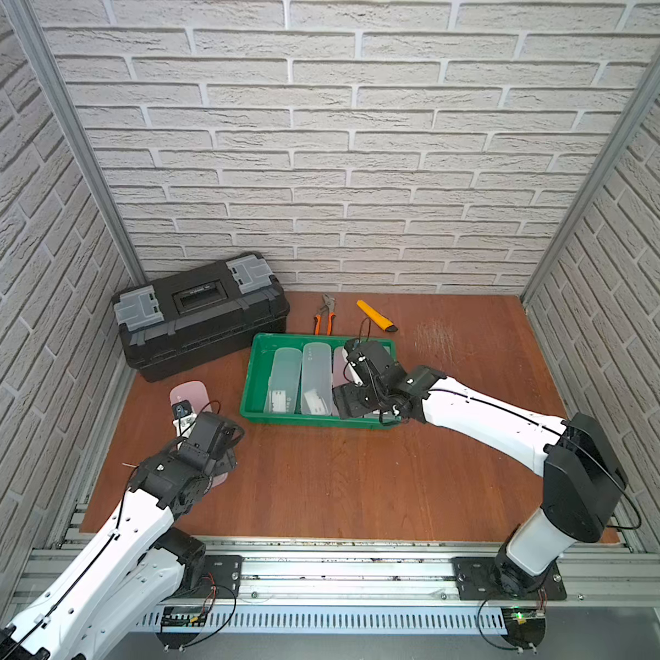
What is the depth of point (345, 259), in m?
1.175
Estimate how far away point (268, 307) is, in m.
1.004
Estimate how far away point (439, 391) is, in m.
0.577
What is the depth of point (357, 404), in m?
0.773
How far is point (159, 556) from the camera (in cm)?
63.5
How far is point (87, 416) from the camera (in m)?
0.965
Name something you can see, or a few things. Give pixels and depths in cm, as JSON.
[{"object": "clear frosted pencil case", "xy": [281, 397], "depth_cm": 98.4}, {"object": "orange handled pliers", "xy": [330, 302], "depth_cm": 120.5}, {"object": "black plastic toolbox", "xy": [163, 324], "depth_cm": 92.8}]
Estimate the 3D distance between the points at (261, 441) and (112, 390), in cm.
45.2
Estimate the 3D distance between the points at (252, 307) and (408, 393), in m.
0.516
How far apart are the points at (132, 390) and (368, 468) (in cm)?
62.5
